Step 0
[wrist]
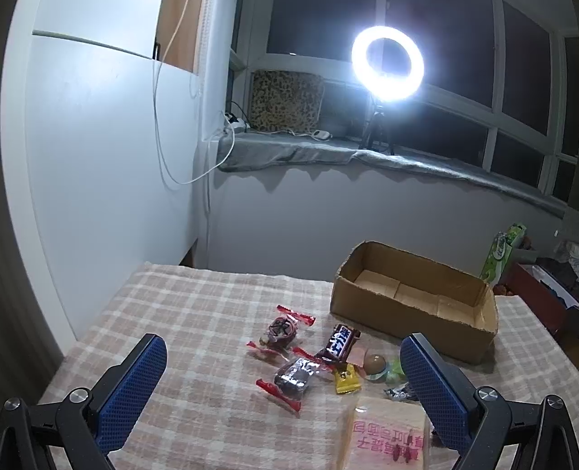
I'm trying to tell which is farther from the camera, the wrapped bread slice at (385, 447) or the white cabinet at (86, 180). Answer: white cabinet
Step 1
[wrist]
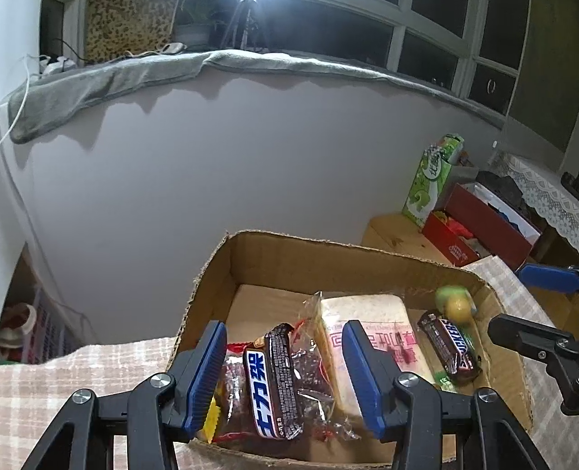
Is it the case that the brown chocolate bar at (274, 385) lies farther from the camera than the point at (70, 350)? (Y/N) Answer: N
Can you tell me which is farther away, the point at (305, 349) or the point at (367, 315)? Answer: point at (367, 315)
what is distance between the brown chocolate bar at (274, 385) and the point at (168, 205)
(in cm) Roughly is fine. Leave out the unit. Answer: 52
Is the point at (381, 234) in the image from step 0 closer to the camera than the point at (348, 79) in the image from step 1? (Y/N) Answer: N
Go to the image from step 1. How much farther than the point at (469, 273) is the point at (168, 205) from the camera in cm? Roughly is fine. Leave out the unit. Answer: 33
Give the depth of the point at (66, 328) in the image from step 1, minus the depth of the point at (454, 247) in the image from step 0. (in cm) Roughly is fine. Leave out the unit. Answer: -33
